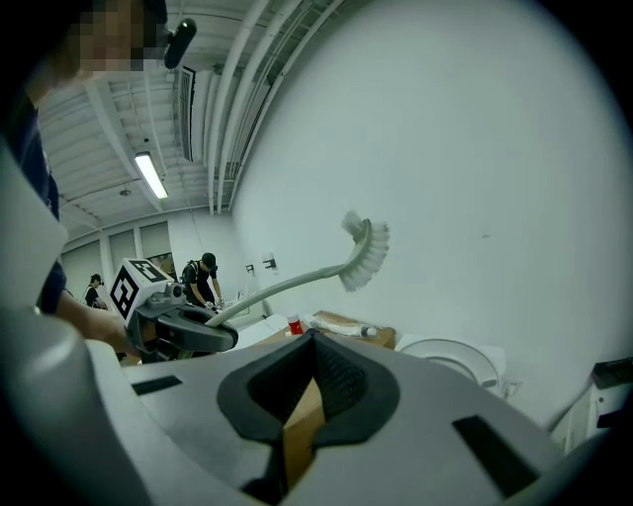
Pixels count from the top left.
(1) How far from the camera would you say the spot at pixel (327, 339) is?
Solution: 0.1 m.
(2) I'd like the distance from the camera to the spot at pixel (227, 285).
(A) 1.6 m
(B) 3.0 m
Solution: (B)
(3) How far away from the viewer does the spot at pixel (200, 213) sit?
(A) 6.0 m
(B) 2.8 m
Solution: (B)
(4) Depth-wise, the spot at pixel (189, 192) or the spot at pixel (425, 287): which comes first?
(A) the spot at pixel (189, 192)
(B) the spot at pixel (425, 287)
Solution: (B)
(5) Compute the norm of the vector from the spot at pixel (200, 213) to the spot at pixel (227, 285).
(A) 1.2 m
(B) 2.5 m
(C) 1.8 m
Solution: (C)
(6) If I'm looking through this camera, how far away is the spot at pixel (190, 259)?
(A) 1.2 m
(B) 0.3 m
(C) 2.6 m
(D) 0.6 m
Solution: (C)
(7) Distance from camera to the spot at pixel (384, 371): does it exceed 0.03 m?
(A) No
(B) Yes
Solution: (B)
